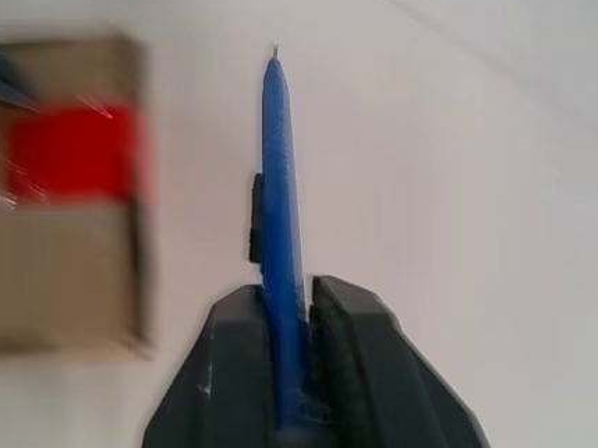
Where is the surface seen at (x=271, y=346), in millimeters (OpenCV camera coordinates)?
(-4, 17, 77)

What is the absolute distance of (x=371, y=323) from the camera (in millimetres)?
75

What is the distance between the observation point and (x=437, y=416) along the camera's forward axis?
6.4 centimetres

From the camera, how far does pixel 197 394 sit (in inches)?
2.54

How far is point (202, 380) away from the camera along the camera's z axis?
6.6cm

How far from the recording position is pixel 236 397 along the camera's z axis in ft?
0.207

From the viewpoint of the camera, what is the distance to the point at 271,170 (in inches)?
4.16

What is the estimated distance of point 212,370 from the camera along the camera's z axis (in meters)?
0.067

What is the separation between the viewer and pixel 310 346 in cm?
8.0

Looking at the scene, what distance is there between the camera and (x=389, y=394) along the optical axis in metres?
0.064
